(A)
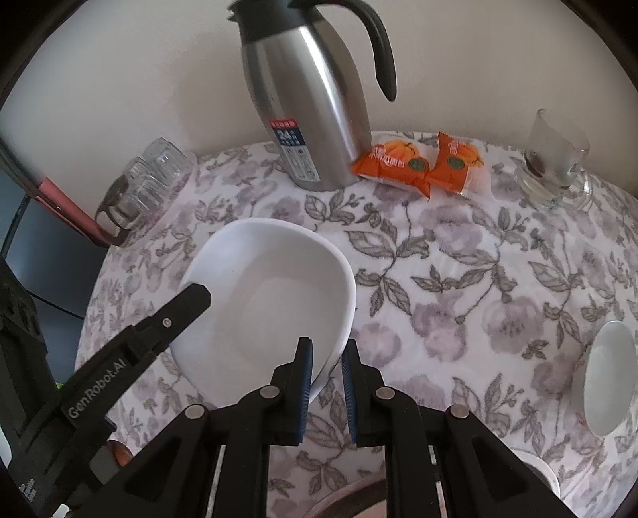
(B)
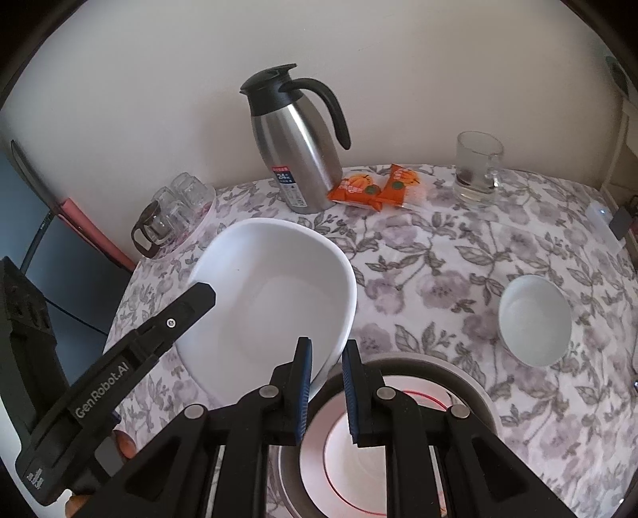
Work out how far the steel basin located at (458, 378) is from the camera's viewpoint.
Around 19.4cm

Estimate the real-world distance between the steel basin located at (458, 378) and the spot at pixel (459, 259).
Around 18.7cm

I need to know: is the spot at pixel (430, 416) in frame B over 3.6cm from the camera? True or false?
True

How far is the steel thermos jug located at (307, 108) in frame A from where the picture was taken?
Around 20.1cm

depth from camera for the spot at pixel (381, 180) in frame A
Around 27.0cm

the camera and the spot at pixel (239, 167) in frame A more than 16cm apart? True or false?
True

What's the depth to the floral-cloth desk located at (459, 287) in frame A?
Around 21.4cm

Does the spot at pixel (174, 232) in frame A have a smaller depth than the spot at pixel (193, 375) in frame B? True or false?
False

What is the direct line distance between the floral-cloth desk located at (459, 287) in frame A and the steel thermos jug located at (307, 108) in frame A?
Around 23.4cm

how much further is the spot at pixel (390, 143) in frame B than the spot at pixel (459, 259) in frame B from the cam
Around 12.7cm

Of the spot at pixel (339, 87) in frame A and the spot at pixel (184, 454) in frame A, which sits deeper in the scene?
The spot at pixel (339, 87) in frame A

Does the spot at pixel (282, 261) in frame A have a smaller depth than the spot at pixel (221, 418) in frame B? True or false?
False

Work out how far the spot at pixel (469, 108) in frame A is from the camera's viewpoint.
Around 26.0cm

